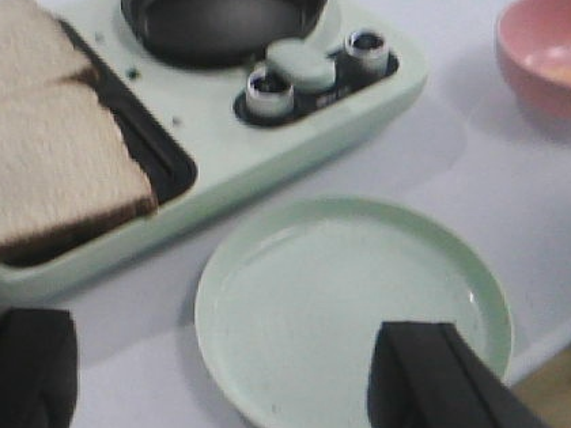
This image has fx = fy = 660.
The camera is separated from pixel [399, 94] by 48 centimetres.
The direct distance between pixel [540, 275] and pixel [399, 94] works out to 15 centimetres.
The camera's distance to pixel [22, 261] comes out to 38 centimetres.
The estimated depth of pixel [263, 281] from the camera is 44 centimetres.
The distance from the camera to pixel [147, 3] is 55 centimetres.
From the viewpoint of this photo, pixel [540, 275] is 45 centimetres away.
The estimated depth of pixel [91, 36] from the camera is 52 centimetres.
The distance from the camera to pixel [68, 67] is 48 centimetres.
